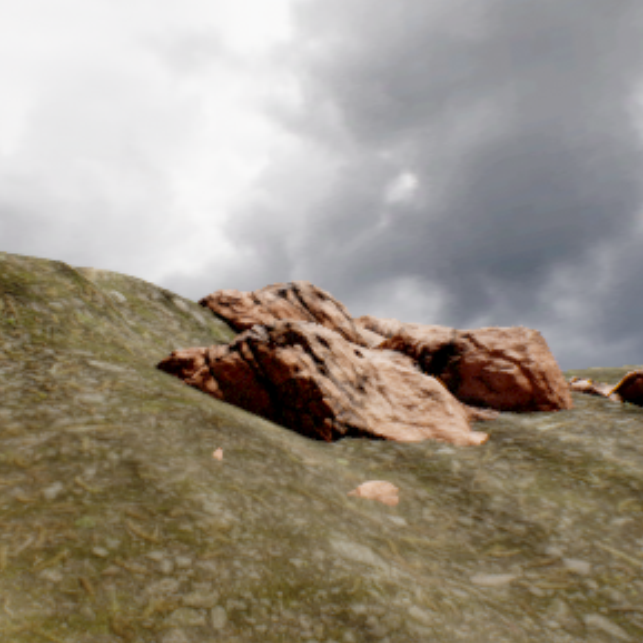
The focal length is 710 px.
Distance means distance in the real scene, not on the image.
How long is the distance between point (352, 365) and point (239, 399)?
7.56 metres

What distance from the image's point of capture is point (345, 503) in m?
29.0

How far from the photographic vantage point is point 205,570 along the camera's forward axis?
21928 mm

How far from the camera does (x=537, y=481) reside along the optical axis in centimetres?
3372

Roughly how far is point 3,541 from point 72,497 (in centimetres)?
329

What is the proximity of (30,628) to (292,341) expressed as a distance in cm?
2530

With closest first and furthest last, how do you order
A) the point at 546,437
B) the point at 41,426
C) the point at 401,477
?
1. the point at 41,426
2. the point at 401,477
3. the point at 546,437

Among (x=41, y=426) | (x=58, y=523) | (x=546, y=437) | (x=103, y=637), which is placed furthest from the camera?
(x=546, y=437)

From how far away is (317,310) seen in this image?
6642 centimetres

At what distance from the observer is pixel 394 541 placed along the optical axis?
26789mm

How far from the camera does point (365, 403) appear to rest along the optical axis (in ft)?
133

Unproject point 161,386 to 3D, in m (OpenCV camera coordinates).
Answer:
(-8.72, 3.42, 38.26)

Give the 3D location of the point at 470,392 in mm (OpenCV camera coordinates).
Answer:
(9034, 4276, 45090)

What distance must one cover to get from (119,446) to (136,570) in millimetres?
8698

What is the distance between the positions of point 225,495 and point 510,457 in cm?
1595

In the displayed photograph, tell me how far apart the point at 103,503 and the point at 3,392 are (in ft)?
41.2

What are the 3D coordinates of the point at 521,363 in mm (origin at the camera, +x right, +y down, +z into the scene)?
(12326, 2519, 45655)

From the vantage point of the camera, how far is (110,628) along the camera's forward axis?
19031 mm

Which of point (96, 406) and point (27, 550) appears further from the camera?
point (96, 406)

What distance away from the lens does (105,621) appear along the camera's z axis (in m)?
19.3

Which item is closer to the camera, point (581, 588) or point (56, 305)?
point (581, 588)

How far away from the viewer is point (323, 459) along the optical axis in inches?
1319
